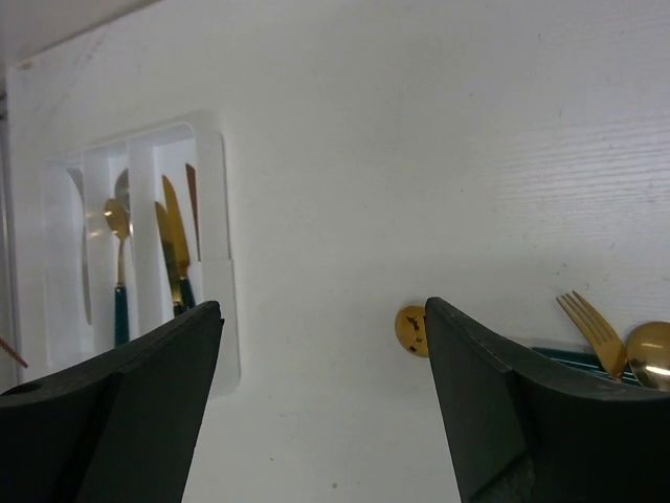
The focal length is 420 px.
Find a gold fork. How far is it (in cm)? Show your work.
Pixel: (599, 332)
Opposite edges: (587, 339), (608, 325)
Apparent span = √((608 - 587)² + (339 - 325)²) = 25 px
Physical span ≈ 1.7 cm
Depth = focal length × physical span / apparent span = 420 × 1.7 / 25 = 28.6 cm
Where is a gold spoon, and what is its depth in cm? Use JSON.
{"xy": [115, 212], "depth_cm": 46.9}
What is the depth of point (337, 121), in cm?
35.6
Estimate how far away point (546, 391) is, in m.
0.066
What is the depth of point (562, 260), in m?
0.282
